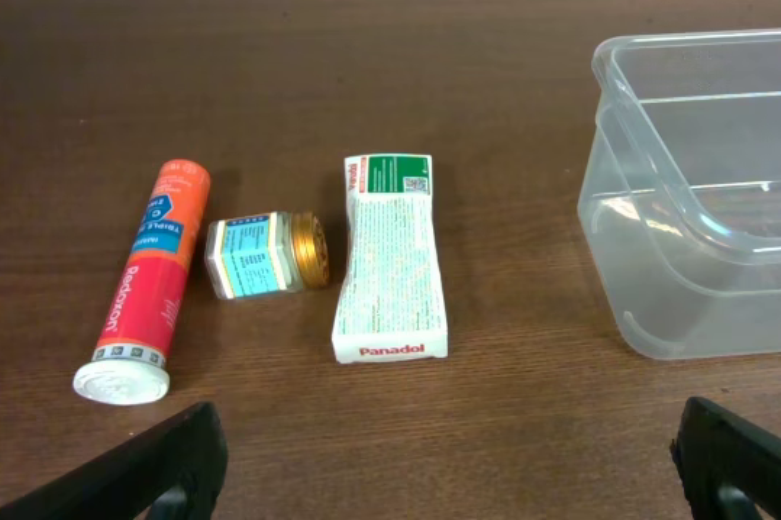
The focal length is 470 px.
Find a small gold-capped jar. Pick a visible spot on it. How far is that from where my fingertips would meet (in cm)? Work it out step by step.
Where the fingertips would meet: pixel (451, 426), depth ≈ 9.5 cm
Small gold-capped jar: pixel (265, 246), depth ≈ 22.0 cm
Forward = object depth - fingertip depth = 22.0 - 9.5 = 12.5 cm
Right of the fingertips ≈ -8.8 cm
Down from the fingertips ≈ -4.0 cm
Total distance = √(forward² + right² + down²) = √(12.5² + (-8.8)² + (-4.0)²) = 15.8 cm
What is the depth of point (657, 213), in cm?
17.6
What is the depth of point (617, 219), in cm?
22.6
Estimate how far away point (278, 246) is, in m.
0.222
